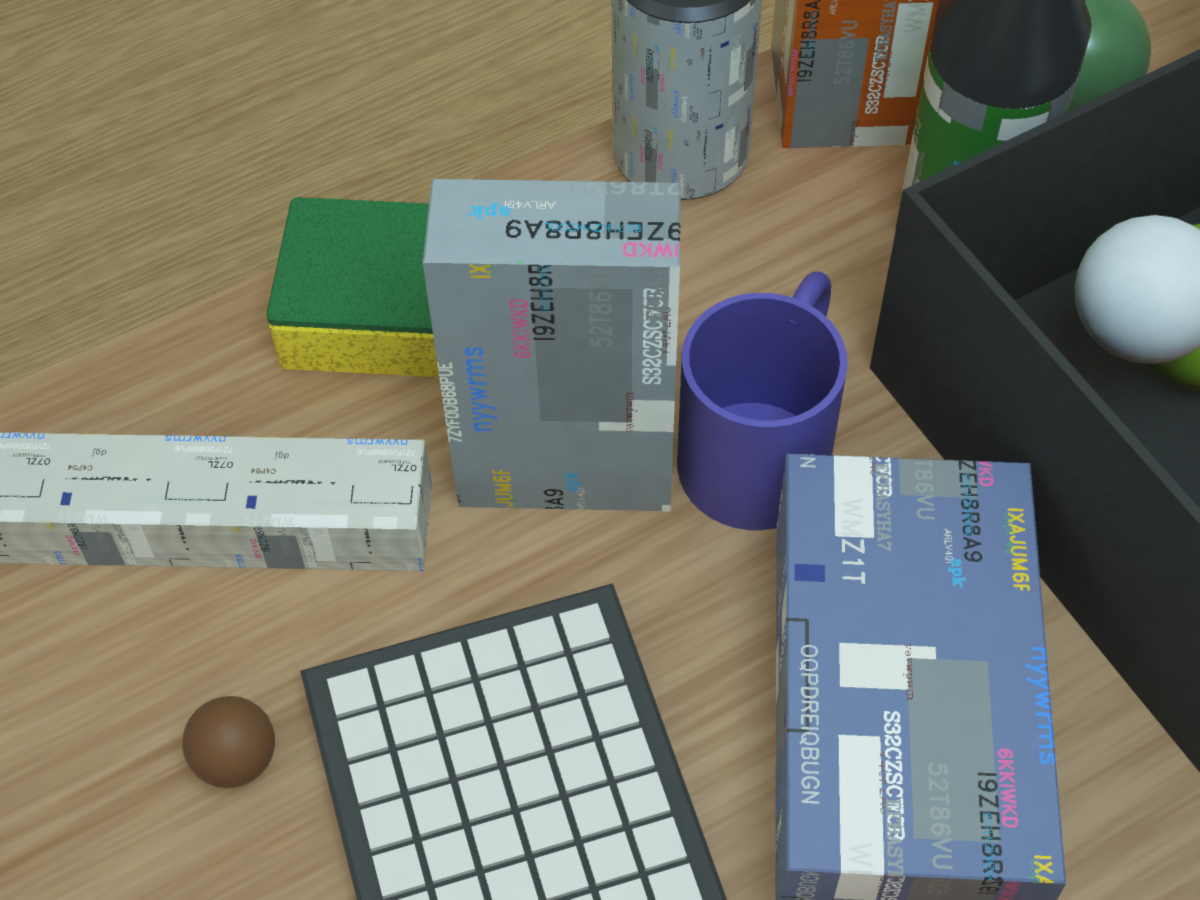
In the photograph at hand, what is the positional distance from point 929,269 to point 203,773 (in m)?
0.342

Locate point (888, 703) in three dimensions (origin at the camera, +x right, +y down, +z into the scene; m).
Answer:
(0.104, 0.092, 0.671)

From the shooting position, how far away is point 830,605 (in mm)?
693

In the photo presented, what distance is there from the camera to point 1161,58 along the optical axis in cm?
92.7

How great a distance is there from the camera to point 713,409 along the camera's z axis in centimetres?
72.0

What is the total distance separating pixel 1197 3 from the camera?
0.948m

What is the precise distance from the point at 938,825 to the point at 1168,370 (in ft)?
0.818

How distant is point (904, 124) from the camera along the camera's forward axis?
88.5 cm

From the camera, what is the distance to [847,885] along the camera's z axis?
2.122 ft

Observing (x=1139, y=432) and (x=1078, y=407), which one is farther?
(x=1139, y=432)

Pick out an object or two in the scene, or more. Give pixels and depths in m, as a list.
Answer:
- mug [757,381]: 0.798 m

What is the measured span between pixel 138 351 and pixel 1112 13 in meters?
0.471

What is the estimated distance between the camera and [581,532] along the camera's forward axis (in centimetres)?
78.1

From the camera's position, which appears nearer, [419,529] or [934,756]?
[934,756]

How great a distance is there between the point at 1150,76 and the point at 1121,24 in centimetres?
10.7

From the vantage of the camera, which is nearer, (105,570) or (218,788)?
(218,788)

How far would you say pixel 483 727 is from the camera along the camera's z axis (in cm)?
71.5

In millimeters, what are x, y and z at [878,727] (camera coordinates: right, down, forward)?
(100, 100, 666)
